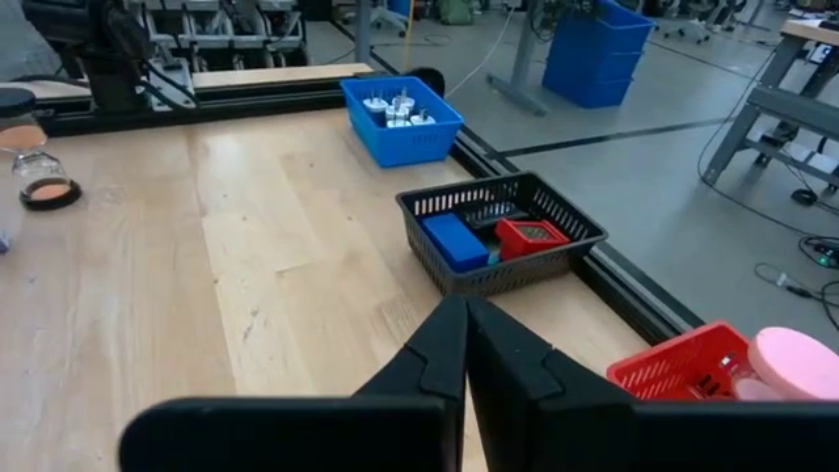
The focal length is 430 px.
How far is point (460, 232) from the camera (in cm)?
38.0
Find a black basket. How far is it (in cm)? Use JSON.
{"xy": [519, 189], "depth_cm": 43.4}
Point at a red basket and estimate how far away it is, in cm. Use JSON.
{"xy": [683, 371], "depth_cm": 29.0}
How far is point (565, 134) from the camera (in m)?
2.678
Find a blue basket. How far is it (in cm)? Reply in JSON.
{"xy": [400, 146], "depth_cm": 49.6}
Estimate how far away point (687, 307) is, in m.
1.596
